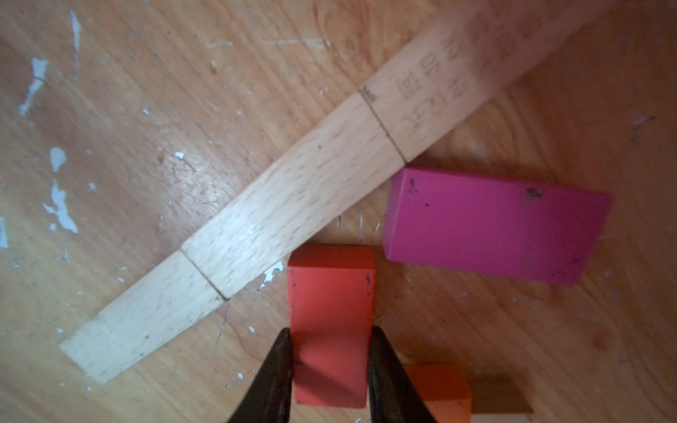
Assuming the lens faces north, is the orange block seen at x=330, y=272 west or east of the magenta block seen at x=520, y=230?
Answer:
west
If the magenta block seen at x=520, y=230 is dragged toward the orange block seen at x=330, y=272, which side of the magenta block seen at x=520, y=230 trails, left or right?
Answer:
right
